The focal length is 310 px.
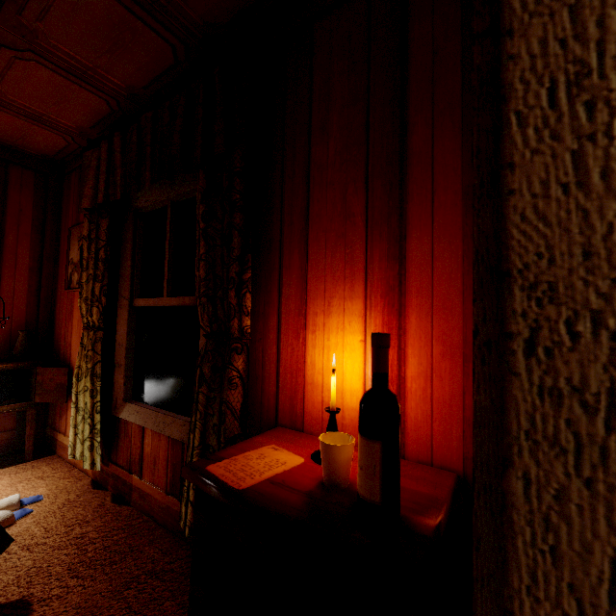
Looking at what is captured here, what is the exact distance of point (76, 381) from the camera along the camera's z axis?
240 cm

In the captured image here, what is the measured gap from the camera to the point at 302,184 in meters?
1.49

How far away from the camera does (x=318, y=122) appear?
146cm

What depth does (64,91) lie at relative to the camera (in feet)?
7.22

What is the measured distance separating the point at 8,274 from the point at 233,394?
3.04 metres

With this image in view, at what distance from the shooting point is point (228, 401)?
4.77 feet

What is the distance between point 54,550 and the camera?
175cm

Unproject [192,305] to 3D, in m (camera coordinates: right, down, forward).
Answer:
(-0.74, -0.02, 1.98)

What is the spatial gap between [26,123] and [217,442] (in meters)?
3.10

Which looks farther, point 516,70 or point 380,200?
point 380,200

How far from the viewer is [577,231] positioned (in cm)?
39

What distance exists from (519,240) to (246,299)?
1196 mm

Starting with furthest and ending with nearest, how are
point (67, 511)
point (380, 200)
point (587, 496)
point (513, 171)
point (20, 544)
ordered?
point (67, 511) > point (20, 544) > point (380, 200) > point (513, 171) > point (587, 496)

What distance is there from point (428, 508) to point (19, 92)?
348 cm

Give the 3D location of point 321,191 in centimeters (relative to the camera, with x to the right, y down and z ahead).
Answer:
(6, -54, 143)

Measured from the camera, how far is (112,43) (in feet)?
5.92

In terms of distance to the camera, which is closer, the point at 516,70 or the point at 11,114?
the point at 516,70

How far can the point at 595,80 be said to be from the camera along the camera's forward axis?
394 millimetres

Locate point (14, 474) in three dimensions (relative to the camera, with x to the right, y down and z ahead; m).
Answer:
(-2.45, 1.39, 2.57)

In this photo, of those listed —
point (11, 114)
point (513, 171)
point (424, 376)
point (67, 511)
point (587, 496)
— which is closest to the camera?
point (587, 496)

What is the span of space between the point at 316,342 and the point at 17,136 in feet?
11.2

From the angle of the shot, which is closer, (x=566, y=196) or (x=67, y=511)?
(x=566, y=196)

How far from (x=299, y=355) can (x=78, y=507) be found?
6.77ft
